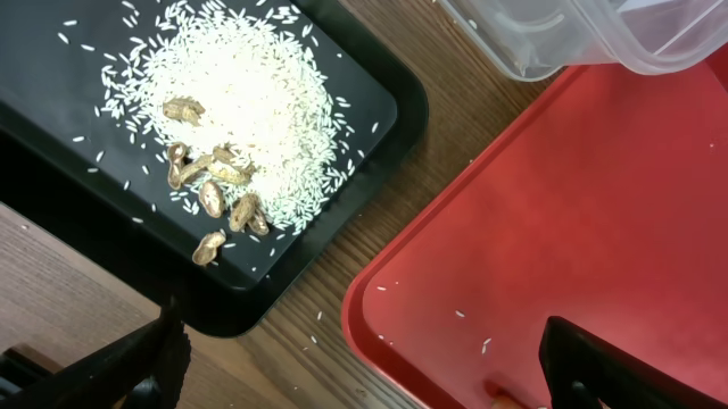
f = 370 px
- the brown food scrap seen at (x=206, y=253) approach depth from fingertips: 129 mm
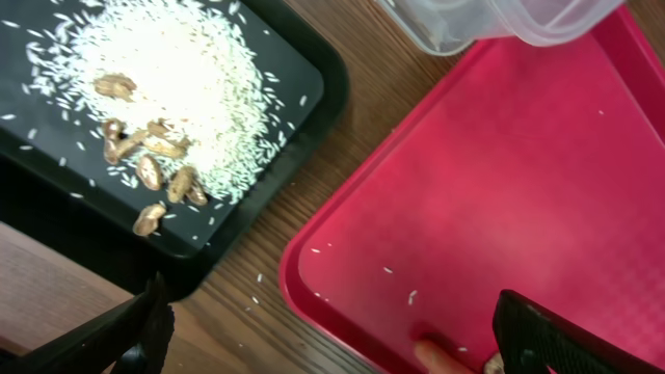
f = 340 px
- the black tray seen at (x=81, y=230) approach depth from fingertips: 107 mm
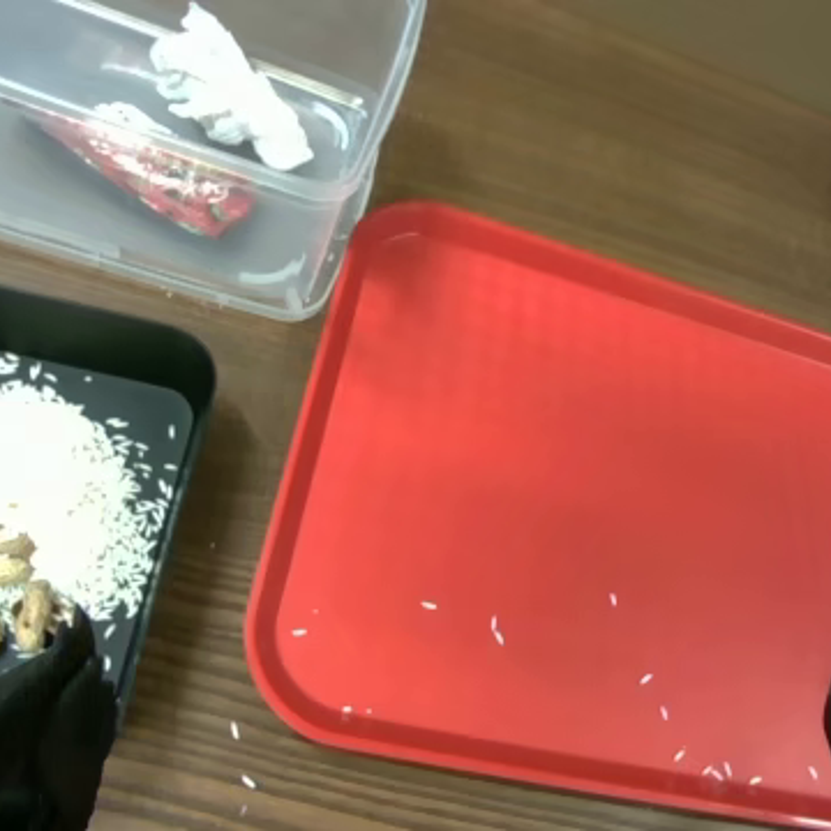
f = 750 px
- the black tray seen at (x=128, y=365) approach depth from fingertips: 250 mm
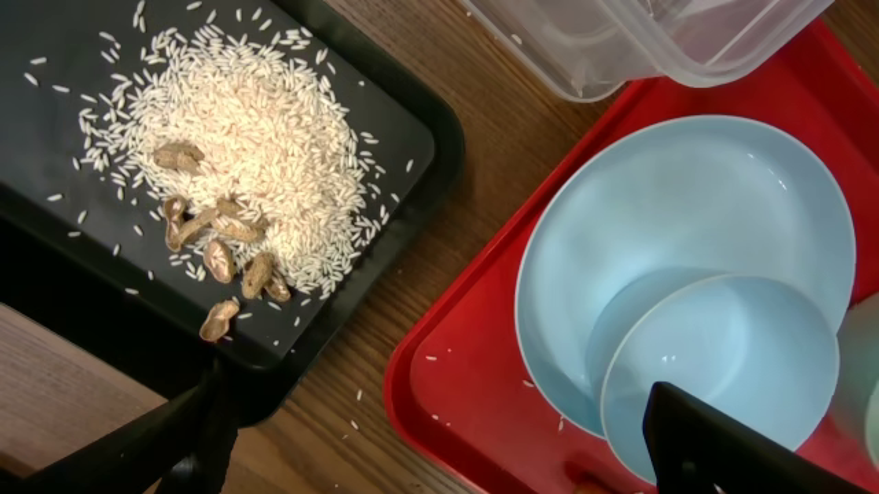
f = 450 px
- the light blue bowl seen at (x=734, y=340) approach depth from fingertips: 141 mm
